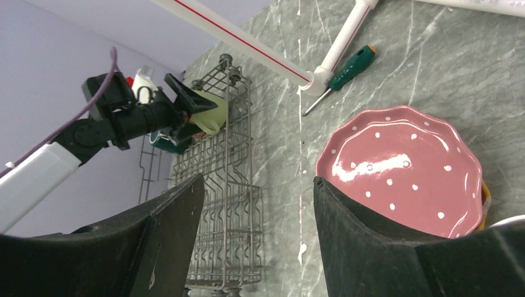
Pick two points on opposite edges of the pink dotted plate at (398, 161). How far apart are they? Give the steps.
True span ≈ 18.0 cm
Edges: (336, 129), (481, 201)
Span in pixels = sqrt((481 - 336)^2 + (201 - 129)^2) = 162 px
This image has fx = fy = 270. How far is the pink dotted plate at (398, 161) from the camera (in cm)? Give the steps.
Distance from the camera = focal length * true span / span in pixels = 270 * 18.0 / 162 = 30.0 cm
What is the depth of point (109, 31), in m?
0.802
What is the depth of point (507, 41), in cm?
30.8
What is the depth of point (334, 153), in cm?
38.8
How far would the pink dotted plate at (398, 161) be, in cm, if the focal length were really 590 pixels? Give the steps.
Distance from the camera = focal length * true span / span in pixels = 590 * 18.0 / 162 = 65.6 cm
